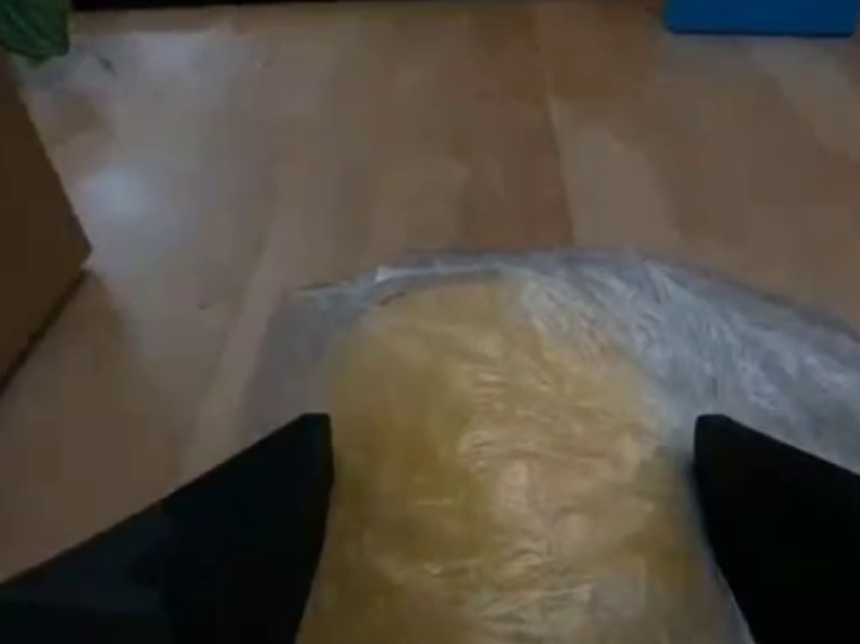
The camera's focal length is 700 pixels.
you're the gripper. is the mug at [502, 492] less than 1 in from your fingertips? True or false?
true
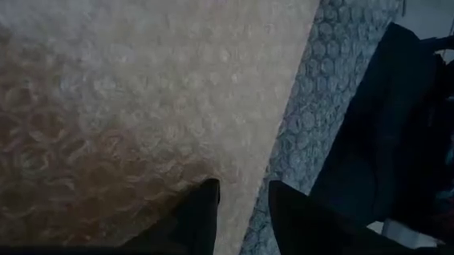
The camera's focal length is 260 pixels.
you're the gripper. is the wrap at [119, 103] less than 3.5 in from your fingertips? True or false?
true
